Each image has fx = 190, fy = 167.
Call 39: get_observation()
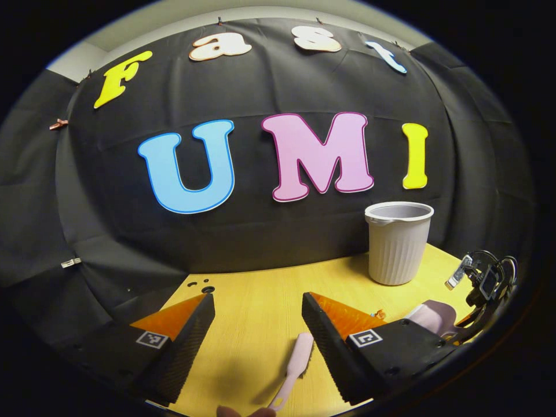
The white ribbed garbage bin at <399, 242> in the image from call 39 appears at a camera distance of 39.7 cm.
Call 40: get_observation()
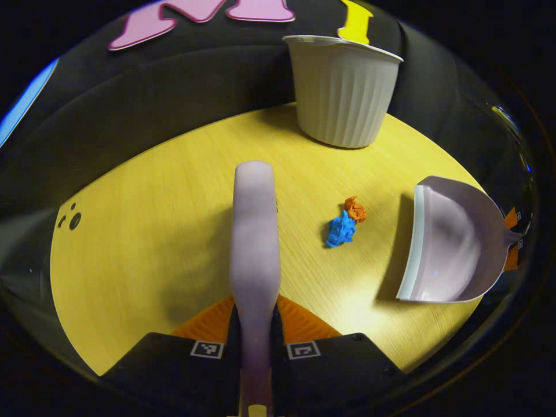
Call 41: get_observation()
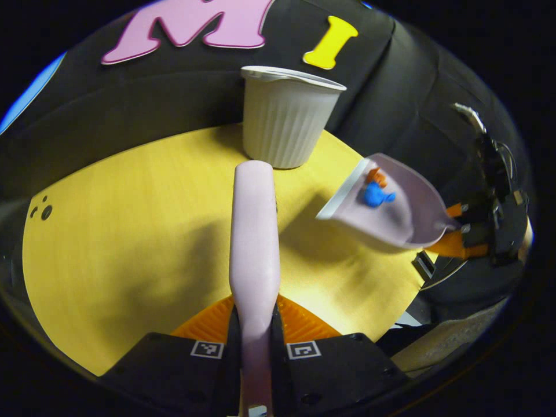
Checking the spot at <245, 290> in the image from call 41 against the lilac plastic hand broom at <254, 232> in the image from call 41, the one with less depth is the spot at <245, 290> in the image from call 41.
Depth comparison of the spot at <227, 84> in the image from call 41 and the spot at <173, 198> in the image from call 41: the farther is the spot at <227, 84> in the image from call 41.
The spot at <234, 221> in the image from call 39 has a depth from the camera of 53.5 cm.
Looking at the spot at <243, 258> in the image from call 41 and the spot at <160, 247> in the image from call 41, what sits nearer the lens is the spot at <243, 258> in the image from call 41.
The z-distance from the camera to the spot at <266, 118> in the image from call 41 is 31.2 cm.
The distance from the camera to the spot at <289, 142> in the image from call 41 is 35.0 cm.
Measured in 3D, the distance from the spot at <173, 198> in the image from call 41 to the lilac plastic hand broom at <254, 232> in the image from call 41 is 25.7 cm.
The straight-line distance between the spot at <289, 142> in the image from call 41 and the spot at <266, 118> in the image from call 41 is 7.0 cm.
